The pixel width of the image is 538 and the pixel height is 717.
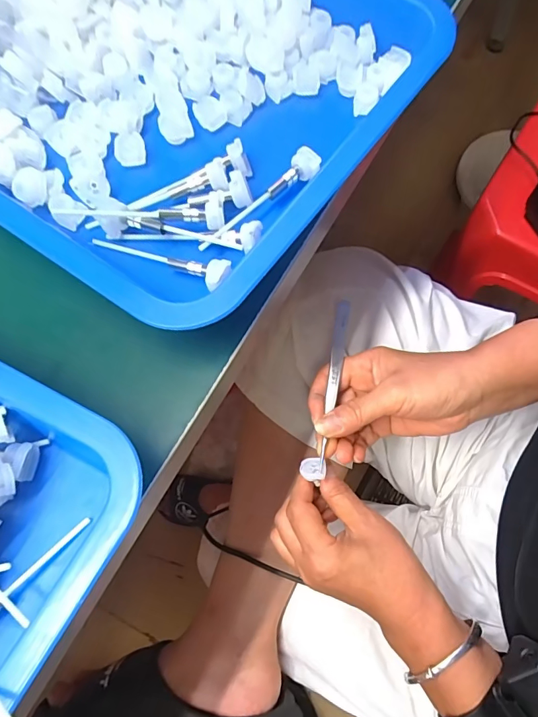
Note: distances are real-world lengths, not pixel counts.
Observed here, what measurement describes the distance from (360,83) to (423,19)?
1.89 inches

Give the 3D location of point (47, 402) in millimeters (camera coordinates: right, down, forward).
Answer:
(-97, 24, 207)

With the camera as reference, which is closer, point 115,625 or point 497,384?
point 497,384

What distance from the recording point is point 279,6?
0.320 meters

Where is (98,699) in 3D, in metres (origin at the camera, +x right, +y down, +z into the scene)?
(-0.157, 0.317, 0.361)

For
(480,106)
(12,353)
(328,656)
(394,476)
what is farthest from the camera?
(480,106)

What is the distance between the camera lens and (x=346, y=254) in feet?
1.393

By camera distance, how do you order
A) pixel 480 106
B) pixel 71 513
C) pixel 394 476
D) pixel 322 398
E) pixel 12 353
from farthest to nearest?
pixel 480 106, pixel 394 476, pixel 322 398, pixel 12 353, pixel 71 513

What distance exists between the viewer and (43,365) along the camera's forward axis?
25.6 cm

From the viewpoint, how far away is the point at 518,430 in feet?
1.136

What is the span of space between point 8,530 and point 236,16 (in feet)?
1.109

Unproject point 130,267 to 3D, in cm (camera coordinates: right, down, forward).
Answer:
(-7.5, -4.6, 26.9)

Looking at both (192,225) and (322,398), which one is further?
(322,398)

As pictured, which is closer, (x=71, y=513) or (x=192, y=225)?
(x=71, y=513)

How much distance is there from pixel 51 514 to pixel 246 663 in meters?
0.263

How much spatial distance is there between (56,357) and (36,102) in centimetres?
16.6

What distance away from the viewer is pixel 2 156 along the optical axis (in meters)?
0.292

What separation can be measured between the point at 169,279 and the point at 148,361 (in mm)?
48

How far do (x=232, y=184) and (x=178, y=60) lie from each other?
10.8 cm

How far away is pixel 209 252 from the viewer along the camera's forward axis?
25.5cm

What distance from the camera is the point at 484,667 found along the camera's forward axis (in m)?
0.222

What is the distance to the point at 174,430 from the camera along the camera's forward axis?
0.229 meters

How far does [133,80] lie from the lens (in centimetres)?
31.5
